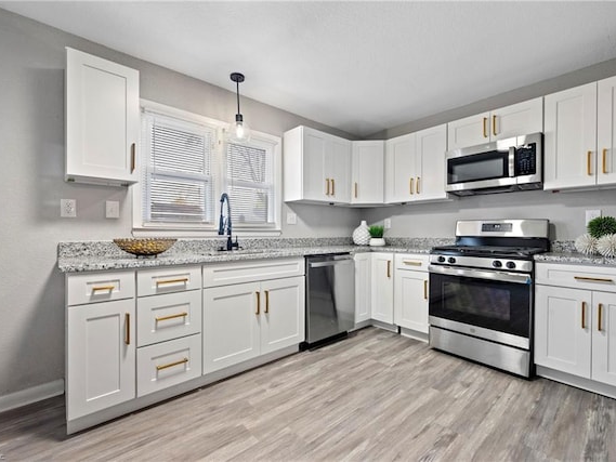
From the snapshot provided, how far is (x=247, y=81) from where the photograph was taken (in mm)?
2790

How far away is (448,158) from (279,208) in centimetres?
188

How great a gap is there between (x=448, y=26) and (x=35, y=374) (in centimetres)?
365

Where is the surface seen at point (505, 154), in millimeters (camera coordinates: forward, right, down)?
(2686, 1801, -702)

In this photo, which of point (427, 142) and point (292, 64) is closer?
point (292, 64)

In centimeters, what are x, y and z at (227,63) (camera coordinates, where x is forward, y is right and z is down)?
(249, -66, -139)

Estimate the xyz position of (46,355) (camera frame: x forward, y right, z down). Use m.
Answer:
(2.07, -1.79, 0.85)

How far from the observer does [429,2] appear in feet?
5.92

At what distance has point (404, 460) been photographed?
1472mm

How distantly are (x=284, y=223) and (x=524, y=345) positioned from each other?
8.06 feet

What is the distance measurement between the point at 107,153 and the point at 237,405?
1.90 metres

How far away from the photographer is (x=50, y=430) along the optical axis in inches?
68.0

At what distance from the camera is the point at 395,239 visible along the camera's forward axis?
3.92 metres

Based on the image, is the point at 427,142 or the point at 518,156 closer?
the point at 518,156

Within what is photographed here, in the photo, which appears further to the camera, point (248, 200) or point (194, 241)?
point (248, 200)

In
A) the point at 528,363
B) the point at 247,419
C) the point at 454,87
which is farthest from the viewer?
the point at 454,87

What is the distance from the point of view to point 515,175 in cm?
262

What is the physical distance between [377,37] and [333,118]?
61.6 inches

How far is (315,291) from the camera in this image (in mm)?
2851

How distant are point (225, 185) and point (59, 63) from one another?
1.45m

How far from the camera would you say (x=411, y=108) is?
3384 millimetres

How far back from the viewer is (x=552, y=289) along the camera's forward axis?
86.4 inches

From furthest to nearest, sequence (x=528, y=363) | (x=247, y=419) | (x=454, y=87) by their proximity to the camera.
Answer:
(x=454, y=87) > (x=528, y=363) > (x=247, y=419)
